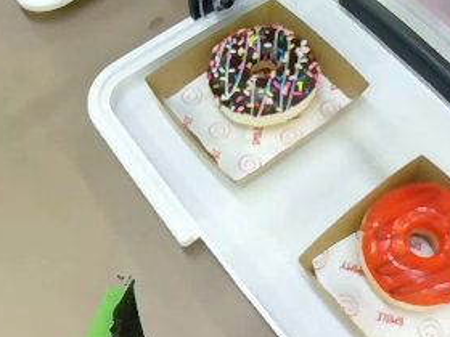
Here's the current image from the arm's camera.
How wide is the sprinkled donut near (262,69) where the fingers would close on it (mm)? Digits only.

89

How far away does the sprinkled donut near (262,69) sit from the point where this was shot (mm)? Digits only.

477

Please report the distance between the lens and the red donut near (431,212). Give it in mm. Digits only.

408

